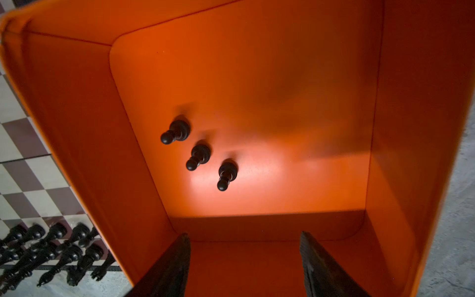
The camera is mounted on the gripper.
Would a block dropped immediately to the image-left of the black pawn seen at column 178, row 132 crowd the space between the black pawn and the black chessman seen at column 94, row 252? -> yes
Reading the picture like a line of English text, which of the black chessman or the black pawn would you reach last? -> the black pawn
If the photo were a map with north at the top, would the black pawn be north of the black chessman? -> yes
